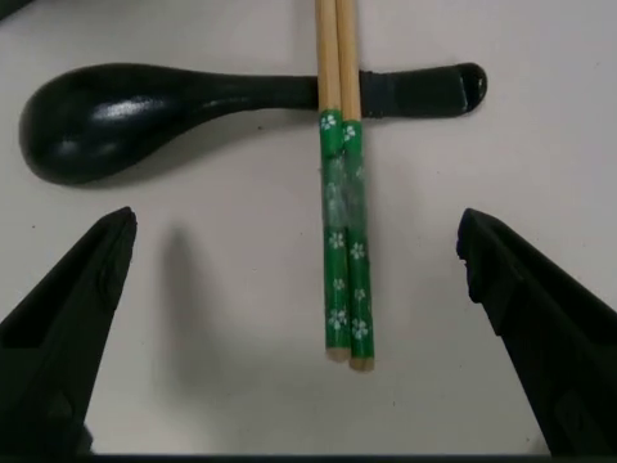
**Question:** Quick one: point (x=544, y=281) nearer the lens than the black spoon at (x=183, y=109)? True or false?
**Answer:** true

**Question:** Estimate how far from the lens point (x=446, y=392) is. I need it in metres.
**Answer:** 0.130

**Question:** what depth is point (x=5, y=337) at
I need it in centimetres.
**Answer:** 6.8

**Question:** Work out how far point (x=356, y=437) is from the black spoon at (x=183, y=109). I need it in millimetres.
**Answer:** 112

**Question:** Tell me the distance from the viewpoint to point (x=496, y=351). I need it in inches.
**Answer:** 5.2

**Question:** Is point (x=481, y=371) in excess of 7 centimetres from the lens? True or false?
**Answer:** true

